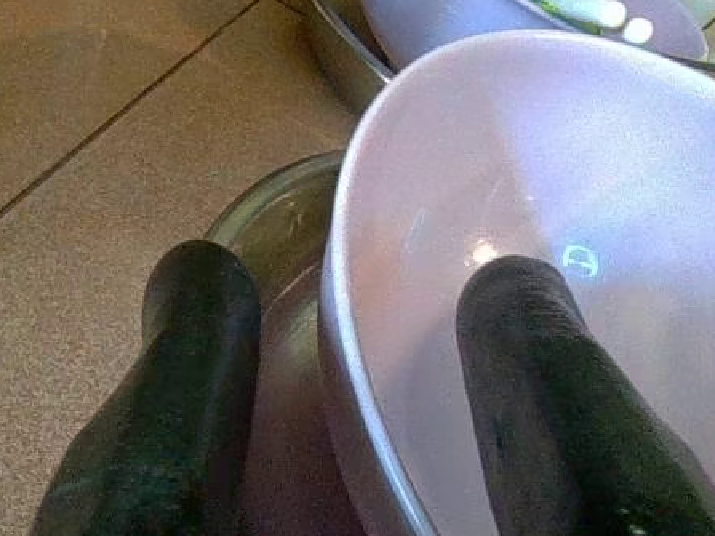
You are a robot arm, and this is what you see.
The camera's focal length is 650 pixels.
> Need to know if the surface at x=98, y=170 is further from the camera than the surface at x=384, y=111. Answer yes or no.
Yes.
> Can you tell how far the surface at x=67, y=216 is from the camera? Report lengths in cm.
15.5 cm.
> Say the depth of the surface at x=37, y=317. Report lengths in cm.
13.5 cm.
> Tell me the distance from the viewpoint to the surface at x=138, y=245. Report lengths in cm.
15.9 cm.
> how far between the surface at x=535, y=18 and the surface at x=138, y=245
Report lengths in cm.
12.4 cm.
